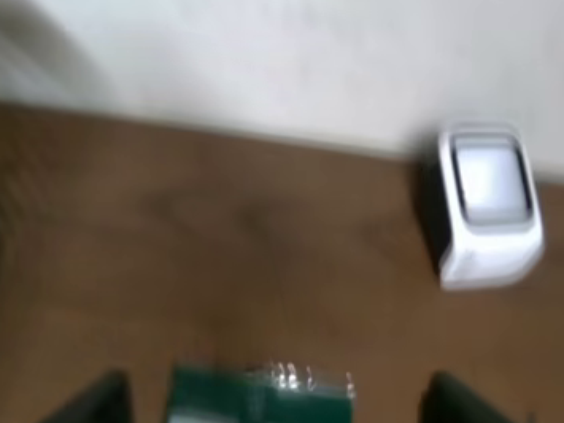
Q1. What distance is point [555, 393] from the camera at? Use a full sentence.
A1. The depth of point [555, 393] is 43.8cm.

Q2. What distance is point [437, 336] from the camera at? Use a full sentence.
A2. The depth of point [437, 336] is 44.9cm.

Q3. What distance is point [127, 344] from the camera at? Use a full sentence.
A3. The depth of point [127, 344] is 39.9cm.

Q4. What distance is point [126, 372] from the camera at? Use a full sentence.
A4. The depth of point [126, 372] is 38.8cm.

